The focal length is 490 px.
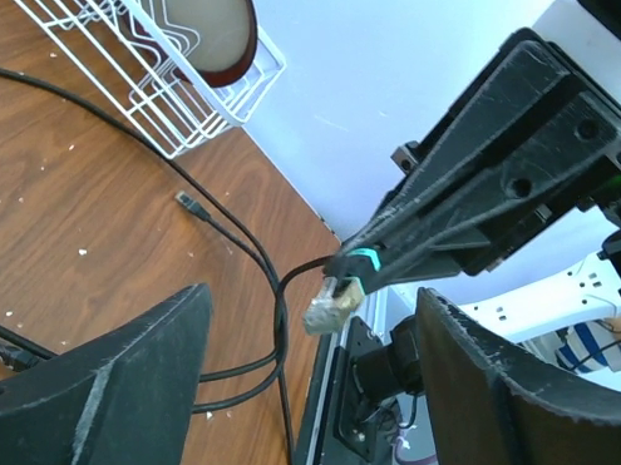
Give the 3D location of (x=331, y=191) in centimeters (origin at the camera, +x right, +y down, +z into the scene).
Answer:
(3.8, -7.2, 84.4)

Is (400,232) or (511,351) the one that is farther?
(400,232)

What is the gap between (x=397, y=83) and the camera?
733 mm

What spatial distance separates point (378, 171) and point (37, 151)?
518 mm

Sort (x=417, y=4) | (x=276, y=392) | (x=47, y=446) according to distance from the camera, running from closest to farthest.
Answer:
(x=47, y=446), (x=276, y=392), (x=417, y=4)

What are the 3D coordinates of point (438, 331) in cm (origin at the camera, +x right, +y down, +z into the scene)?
(3.0, 2.3, 11.3)

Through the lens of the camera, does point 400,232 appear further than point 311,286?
No

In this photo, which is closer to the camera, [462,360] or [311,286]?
[462,360]

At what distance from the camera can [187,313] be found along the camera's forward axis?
0.413ft

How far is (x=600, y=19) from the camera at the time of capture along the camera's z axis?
180 mm

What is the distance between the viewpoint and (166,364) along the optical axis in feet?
0.365

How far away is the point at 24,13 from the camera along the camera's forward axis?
49.4 cm

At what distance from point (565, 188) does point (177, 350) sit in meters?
0.174

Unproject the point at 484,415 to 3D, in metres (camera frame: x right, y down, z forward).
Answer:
(0.029, 0.030, 0.080)

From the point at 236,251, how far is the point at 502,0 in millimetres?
497

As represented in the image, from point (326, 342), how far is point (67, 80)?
42.9cm

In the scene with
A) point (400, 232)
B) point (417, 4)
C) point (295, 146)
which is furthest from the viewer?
point (295, 146)

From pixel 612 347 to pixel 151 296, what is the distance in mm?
813

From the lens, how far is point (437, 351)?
11.4 cm

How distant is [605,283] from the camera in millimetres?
493

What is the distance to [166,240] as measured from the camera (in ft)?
1.655

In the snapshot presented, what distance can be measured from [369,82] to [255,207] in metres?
0.267

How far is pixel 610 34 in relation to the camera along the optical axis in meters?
0.179
